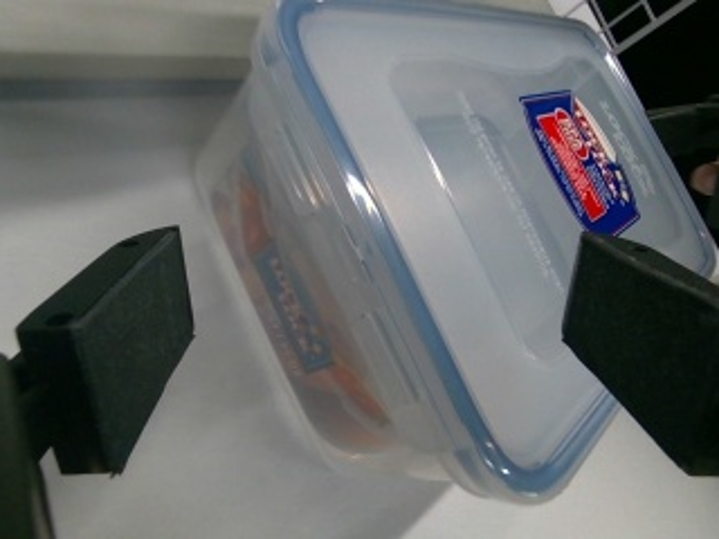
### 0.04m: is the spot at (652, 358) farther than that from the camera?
yes

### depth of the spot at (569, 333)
around 0.103m

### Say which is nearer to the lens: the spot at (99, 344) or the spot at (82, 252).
the spot at (99, 344)

